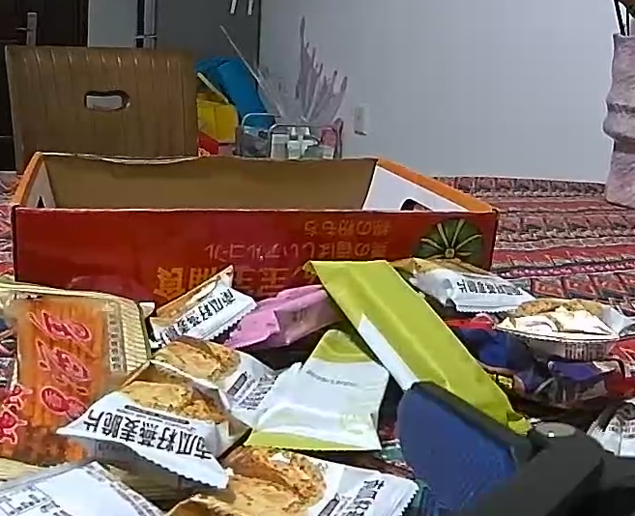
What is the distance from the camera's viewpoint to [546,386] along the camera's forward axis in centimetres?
33.6

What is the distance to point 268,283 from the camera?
18.16 inches

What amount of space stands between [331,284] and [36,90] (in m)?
1.076

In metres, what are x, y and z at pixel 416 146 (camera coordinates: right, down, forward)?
(0.268, -0.292, 1.908)

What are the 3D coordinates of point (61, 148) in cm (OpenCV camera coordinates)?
(-47.9, -20.6, 129.0)

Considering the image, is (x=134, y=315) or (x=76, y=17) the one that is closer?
(x=134, y=315)

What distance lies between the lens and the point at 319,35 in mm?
2570

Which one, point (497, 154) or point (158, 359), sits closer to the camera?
point (158, 359)

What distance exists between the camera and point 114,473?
0.820 ft

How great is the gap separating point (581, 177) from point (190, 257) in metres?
1.037

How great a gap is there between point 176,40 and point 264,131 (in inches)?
39.50

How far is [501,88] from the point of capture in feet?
5.014

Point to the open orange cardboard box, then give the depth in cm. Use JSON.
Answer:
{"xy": [249, 231], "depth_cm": 44.6}

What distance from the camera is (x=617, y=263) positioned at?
2.180 feet

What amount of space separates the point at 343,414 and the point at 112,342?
127mm

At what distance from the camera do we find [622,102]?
36.81 inches

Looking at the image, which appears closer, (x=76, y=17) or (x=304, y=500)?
(x=304, y=500)

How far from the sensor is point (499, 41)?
1512 mm
